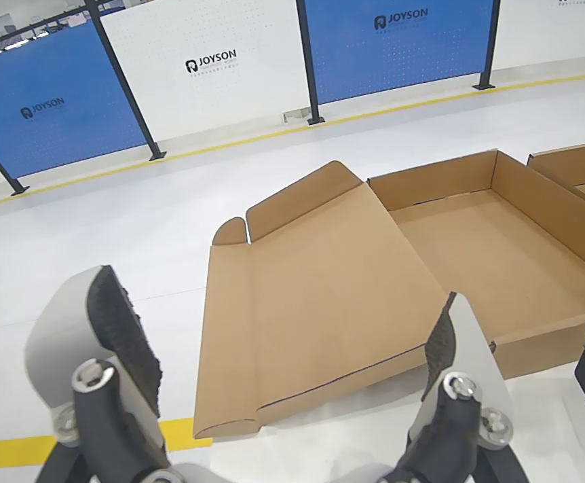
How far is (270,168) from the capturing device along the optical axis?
7.282ft

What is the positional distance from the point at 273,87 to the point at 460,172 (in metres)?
2.484

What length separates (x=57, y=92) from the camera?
2.509 metres

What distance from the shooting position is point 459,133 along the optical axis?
84.59 inches

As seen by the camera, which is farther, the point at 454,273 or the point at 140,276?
the point at 140,276

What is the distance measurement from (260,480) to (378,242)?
27.9 centimetres

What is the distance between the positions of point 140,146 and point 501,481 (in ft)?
10.713

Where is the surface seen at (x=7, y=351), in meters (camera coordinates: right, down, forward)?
(-1.243, 0.470, 1.284)

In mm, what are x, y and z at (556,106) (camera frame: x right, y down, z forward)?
(1789, -912, 2241)

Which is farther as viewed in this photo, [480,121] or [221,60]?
[221,60]

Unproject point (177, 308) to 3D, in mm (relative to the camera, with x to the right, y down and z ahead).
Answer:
(-477, 274, 1312)

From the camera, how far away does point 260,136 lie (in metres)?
2.687

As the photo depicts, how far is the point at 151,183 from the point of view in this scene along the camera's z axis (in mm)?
2384

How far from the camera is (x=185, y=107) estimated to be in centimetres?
270.8

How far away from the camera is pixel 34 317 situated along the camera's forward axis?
4.704 ft

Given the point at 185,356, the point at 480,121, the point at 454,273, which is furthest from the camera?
the point at 480,121

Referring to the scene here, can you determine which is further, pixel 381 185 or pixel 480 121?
pixel 480 121

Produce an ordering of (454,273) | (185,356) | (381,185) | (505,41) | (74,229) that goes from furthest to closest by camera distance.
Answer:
(505,41) → (74,229) → (185,356) → (381,185) → (454,273)

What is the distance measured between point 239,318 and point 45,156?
10.662ft

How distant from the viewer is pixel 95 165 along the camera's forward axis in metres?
2.832

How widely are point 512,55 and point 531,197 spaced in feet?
10.105

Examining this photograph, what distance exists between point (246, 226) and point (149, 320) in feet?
3.170

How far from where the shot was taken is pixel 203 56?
251.7cm
